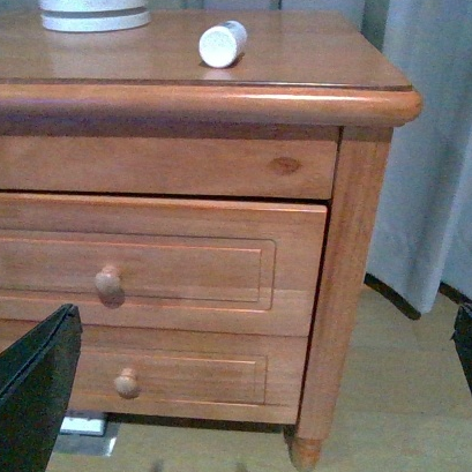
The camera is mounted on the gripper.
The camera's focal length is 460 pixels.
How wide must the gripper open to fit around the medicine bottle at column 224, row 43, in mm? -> 30 millimeters
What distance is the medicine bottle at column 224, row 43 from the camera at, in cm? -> 35.4 centimeters
